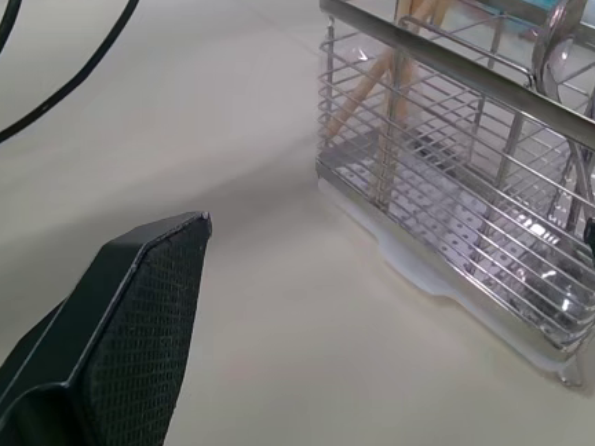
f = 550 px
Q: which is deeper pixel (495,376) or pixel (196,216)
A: Pixel (495,376)
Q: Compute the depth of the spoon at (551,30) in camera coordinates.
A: 0.229 meters
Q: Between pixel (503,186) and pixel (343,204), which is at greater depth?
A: Pixel (343,204)
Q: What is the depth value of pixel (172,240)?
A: 0.085 meters
